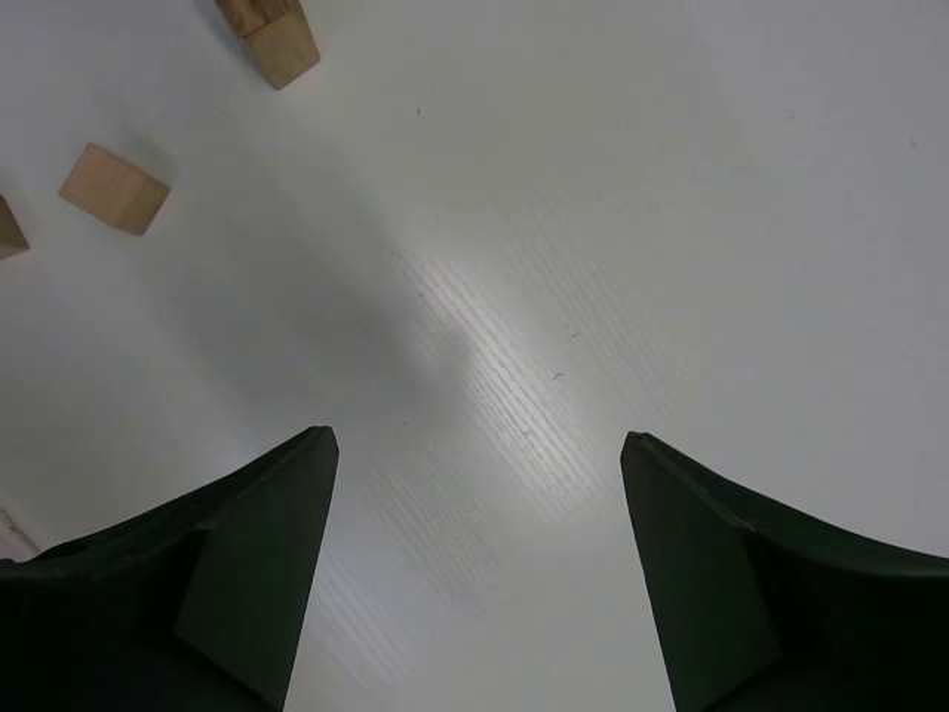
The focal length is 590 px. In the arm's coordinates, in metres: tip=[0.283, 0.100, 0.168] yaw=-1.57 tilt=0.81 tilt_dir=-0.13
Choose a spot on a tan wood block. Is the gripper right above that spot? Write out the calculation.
Tan wood block: pixel (285, 51)
Where the gripper would land: (434, 383)
Offset right in the picture: about -0.072 m
Offset up in the picture: about 0.164 m
Picture right, in the arm's axes = (cos(yaw), sin(yaw)) = (cos(-1.57), sin(-1.57)) = (0.001, -1.000)
Picture up, in the arm's axes = (-sin(yaw), cos(yaw)) = (1.000, 0.001)
Move = offset right * picture right + offset up * picture up = -0.072 * (0.001, -1.000) + 0.164 * (1.000, 0.001) = (0.164, 0.072) m
New position = tip + move = (0.283, 0.100) + (0.164, 0.072) = (0.447, 0.172) m
Distance to move = sqrt(0.164^2 + 0.072^2) = 0.179 m
Lined up (within 0.02 m)? 0.179 >= 0.02, so no
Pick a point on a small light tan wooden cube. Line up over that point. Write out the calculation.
Small light tan wooden cube: pixel (272, 25)
Where the gripper would land: (434, 383)
Offset right in the picture: about -0.072 m
Offset up in the picture: about 0.163 m
Picture right, in the arm's axes = (cos(yaw), sin(yaw)) = (cos(-1.57), sin(-1.57)) = (0.001, -1.000)
Picture up, in the arm's axes = (-sin(yaw), cos(yaw)) = (1.000, 0.001)
Move = offset right * picture right + offset up * picture up = -0.072 * (0.001, -1.000) + 0.163 * (1.000, 0.001) = (0.163, 0.072) m
New position = tip + move = (0.283, 0.100) + (0.163, 0.072) = (0.446, 0.172) m
Distance to move = sqrt(0.163^2 + 0.072^2) = 0.178 m
Already lined up (within 0.02 m)? 0.178 >= 0.02, so no
